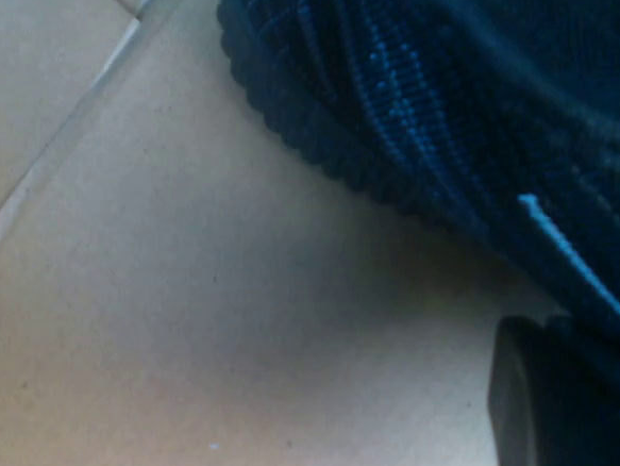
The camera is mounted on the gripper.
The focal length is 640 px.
- Looking at this photo, what's the depth of the shoe at column 443, row 106 in cm? Format: JSON
- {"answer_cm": 12.4}
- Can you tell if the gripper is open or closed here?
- I can't tell, because not enough of the gripper is clearly visible.
- Depth of the spot at pixel column 394, row 112 from the viewer in cm? Format: JSON
- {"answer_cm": 13.0}
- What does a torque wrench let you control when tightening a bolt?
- How much turning force is applied
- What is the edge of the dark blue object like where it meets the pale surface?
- It has a bumpy, scalloped edge with a row of small ridges.
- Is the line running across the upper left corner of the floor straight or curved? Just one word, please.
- Straight
